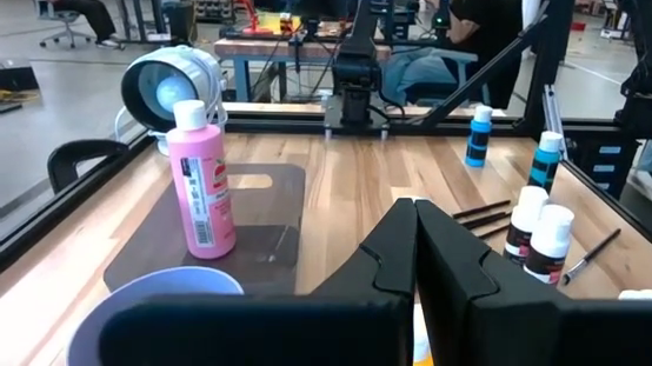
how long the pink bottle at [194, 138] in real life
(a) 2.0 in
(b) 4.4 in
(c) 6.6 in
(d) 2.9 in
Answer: c
